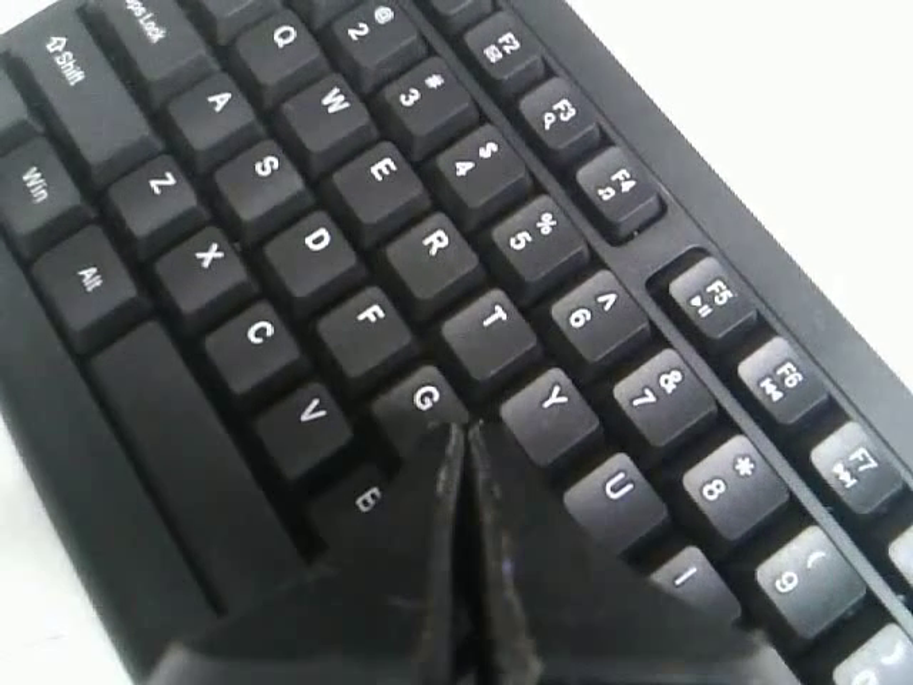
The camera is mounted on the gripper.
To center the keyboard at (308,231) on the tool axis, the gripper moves three centimetres to the left and four centimetres up.
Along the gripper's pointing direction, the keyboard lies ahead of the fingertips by four centimetres.
